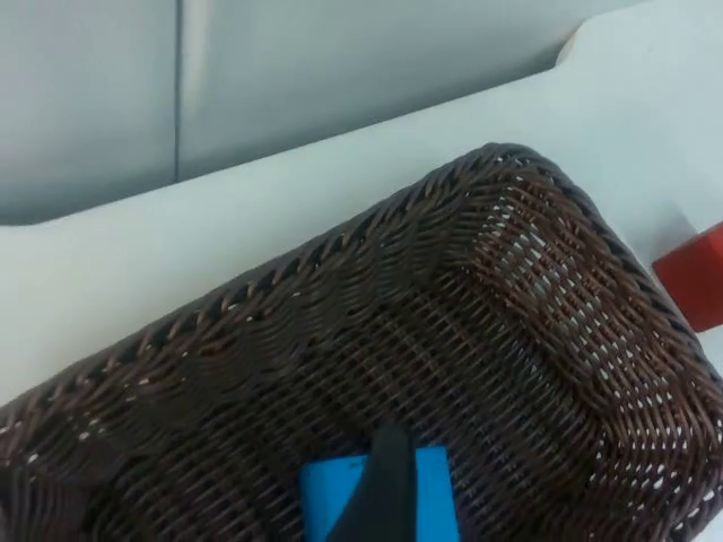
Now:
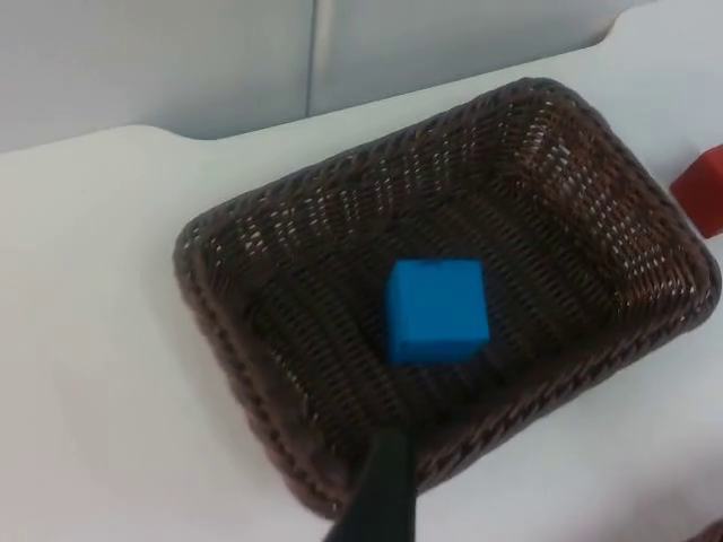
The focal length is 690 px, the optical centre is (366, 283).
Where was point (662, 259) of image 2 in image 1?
[669, 396]
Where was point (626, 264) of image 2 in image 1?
[617, 394]
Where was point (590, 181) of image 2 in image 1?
[572, 284]
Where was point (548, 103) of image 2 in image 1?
[518, 178]
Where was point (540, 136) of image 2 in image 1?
[505, 219]
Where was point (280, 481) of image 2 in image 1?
out of view
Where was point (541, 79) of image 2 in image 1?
[510, 145]
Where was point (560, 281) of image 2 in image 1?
[535, 418]
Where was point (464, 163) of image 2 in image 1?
[406, 261]
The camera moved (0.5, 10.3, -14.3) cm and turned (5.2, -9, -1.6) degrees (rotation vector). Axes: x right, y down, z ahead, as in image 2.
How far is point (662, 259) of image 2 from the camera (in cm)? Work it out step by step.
Match in image 1: (669, 396)
Lens distortion: small
With the camera's turn undone = (669, 396) rotated by (-5.2, 9, 1.6) degrees = (813, 486)
Shift in y = 486 - 259 = 227 px
Pixels from centre = 486 - 283 = 203 px
Depth = (focal length × move down - pixels from centre × move ahead) / shift = (690 × 10.3 - 203 × (-14.3)) / 227 = (7107 - (-2902.9)) / 227 = 10009.9 / 227 = 44.1 cm
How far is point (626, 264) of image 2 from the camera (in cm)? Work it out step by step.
Match in image 1: (617, 394)
Lens distortion: small
With the camera's turn undone = (617, 394) rotated by (-5.2, 9, 1.6) degrees = (751, 480)
Shift in y = 480 - 264 = 216 px
Pixels from centre = 480 - 283 = 197 px
Depth = (focal length × move down - pixels from centre × move ahead) / shift = (690 × 10.3 - 197 × (-14.3)) / 216 = (7107 - (-2817.1)) / 216 = 9924.1 / 216 = 45.9 cm
